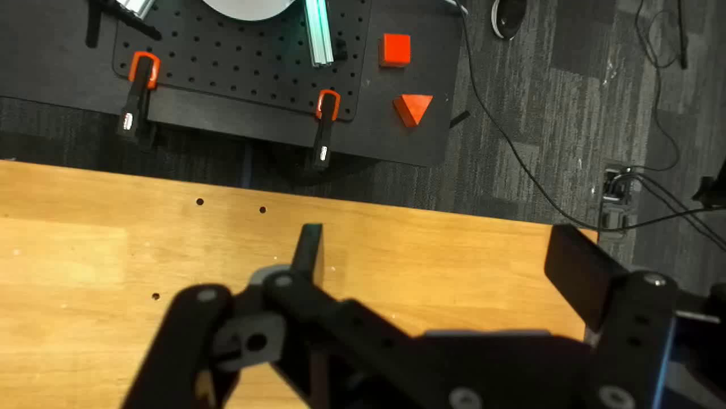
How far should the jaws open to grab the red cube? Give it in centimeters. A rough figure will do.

approx. 4 cm

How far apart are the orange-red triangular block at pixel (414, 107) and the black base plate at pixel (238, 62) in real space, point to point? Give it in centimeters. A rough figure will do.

approx. 24 cm

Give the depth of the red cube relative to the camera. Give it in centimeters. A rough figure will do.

approx. 57 cm

